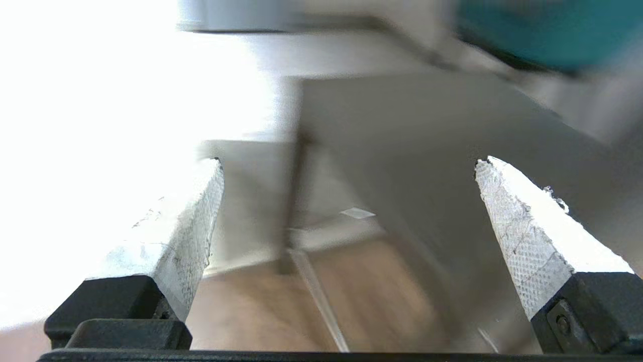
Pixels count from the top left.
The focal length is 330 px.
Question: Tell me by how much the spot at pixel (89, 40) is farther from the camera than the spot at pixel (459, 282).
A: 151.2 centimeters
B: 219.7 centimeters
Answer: A

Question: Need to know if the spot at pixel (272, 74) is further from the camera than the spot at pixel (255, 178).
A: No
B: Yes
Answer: B

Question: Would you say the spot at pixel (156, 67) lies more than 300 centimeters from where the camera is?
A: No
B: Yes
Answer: A

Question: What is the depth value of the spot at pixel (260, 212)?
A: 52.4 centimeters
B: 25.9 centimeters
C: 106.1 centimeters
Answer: C

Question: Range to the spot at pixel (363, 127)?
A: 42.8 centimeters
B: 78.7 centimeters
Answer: A

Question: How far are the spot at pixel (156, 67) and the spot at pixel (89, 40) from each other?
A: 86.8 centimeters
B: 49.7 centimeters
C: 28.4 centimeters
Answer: B

